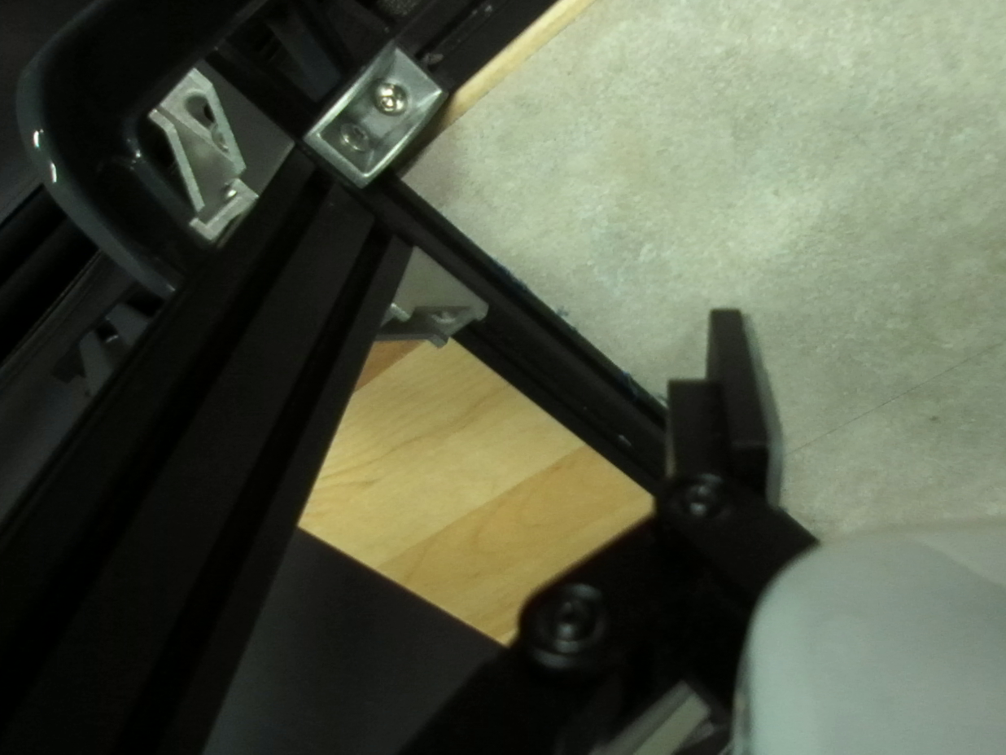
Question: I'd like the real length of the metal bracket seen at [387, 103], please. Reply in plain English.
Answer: Around 1.3 inches long.

